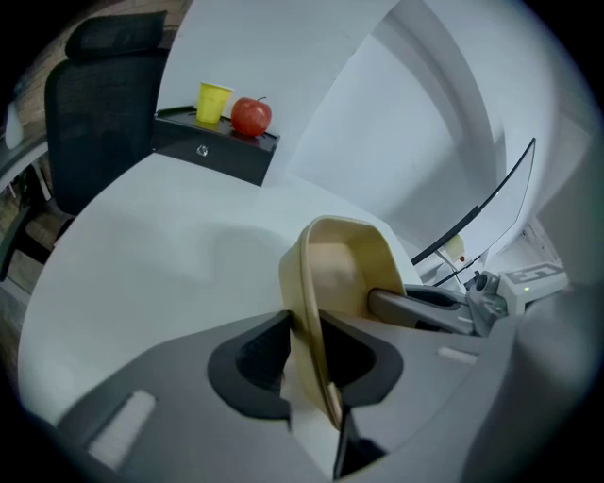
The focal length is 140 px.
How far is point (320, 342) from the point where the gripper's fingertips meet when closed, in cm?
3.1

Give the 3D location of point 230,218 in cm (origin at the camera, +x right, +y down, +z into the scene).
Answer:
(-10.0, -3.1, 18.9)

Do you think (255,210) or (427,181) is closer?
(255,210)

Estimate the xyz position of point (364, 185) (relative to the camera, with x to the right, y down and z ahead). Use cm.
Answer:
(30.3, -26.4, 62.3)

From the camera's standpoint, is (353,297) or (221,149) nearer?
(353,297)

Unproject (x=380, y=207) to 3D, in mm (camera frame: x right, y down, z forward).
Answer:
(446, -188, 729)

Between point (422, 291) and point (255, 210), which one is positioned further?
point (255, 210)

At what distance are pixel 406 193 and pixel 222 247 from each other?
888 mm

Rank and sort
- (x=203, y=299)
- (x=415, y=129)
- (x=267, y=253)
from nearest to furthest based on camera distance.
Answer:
(x=203, y=299) → (x=267, y=253) → (x=415, y=129)

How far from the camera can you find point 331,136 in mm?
454

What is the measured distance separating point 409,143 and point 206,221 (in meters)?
0.776

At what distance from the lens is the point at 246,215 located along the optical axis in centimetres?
20.7

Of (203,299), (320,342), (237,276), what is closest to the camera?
(320,342)

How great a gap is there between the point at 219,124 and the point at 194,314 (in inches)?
13.15

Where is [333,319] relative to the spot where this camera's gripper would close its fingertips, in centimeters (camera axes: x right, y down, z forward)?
(1.5, 0.2, -1.9)

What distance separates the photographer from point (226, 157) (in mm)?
215

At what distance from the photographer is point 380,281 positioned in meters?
0.147

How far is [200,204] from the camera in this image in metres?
0.176

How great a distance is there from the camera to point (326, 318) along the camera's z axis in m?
0.094

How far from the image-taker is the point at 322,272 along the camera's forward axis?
14.3 centimetres

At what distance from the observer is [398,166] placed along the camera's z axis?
0.547 m

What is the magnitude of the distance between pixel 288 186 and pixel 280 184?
0.069 feet

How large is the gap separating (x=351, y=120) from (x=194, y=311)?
65.0 centimetres

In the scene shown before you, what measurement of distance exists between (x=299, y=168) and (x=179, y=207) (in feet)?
1.595

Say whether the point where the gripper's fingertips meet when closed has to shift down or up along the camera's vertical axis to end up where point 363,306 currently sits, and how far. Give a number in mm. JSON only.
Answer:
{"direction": "down", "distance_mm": 22}

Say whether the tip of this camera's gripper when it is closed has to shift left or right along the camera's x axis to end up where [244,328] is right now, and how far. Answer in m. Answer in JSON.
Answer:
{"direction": "left", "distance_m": 0.042}

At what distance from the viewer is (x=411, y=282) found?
357mm
